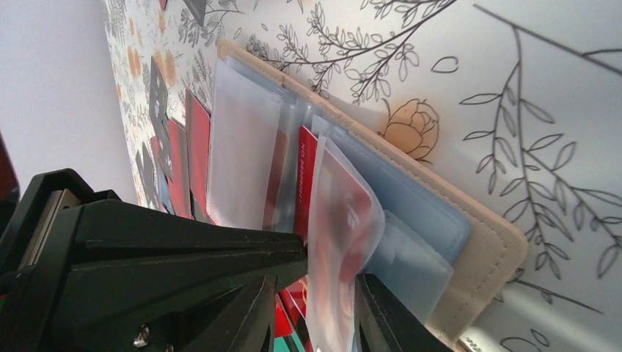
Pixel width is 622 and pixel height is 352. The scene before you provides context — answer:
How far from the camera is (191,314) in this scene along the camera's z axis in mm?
134

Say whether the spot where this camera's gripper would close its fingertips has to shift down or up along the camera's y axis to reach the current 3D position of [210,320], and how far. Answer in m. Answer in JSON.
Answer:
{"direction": "down", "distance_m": 0.024}

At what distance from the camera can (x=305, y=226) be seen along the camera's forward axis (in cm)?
13.2

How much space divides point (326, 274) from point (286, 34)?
9.6 centimetres

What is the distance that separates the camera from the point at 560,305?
0.219 ft

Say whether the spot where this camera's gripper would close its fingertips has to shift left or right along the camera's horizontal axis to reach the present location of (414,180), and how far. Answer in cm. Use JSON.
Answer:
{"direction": "right", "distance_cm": 2.7}

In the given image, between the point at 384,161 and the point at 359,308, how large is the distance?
0.142 ft

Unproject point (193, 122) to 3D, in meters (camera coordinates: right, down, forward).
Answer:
(-0.092, -0.043, 0.242)

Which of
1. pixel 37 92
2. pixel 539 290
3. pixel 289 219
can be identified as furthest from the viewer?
pixel 37 92

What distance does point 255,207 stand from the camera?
0.155 metres

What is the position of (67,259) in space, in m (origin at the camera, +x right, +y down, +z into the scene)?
(-0.078, 0.026, 0.099)

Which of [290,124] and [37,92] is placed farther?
[37,92]

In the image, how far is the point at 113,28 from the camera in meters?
0.467

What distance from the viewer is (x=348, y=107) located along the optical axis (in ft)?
0.349

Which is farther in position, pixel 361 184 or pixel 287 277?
pixel 287 277

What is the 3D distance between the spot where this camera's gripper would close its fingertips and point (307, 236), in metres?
0.036

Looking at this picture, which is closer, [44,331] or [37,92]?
[44,331]

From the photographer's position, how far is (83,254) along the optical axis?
0.103 m

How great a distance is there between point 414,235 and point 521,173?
0.106ft

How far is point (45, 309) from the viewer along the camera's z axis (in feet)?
0.289

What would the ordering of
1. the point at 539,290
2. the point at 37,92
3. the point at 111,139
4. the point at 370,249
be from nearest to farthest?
1. the point at 539,290
2. the point at 370,249
3. the point at 37,92
4. the point at 111,139

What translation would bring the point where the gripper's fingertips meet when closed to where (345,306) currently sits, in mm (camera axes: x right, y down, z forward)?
(10, 11, 15)

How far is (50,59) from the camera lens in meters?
0.535

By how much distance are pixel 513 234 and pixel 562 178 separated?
17mm

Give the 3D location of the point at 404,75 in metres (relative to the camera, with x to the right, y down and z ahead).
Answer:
(0.025, -0.028, 0.087)

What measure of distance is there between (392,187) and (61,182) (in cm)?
13.5
